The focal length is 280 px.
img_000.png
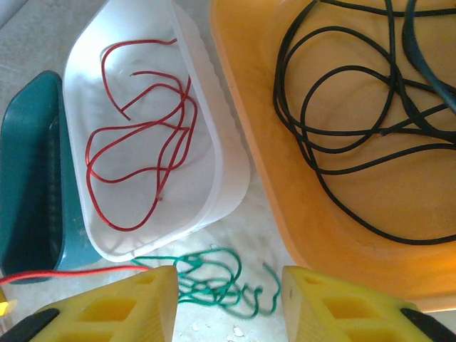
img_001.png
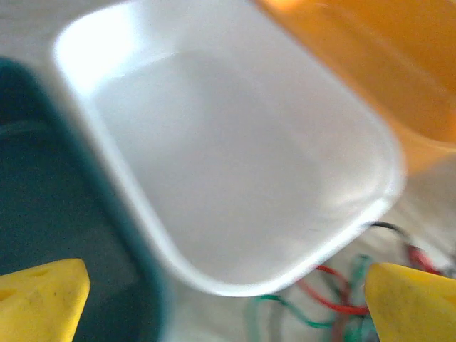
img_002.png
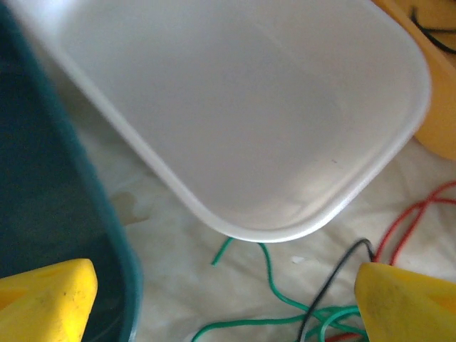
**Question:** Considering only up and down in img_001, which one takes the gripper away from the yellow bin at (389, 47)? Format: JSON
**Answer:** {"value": "down"}

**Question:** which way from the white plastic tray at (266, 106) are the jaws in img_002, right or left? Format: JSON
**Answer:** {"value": "left"}

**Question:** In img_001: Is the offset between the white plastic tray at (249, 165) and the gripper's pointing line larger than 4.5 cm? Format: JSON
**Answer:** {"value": false}

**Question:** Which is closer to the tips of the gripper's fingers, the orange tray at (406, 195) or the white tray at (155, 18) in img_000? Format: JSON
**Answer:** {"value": "orange tray"}

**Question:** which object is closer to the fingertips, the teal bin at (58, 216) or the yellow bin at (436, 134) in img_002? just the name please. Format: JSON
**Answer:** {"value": "teal bin"}

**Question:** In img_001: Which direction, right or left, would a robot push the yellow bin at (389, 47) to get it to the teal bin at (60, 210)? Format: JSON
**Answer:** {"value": "left"}

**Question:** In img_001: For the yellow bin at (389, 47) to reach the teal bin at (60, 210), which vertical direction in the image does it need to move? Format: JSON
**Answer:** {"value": "down"}

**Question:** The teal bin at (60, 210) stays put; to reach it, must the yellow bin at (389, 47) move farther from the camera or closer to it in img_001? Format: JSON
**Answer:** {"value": "closer"}

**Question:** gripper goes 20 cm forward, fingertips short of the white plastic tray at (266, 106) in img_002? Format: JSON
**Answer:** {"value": false}

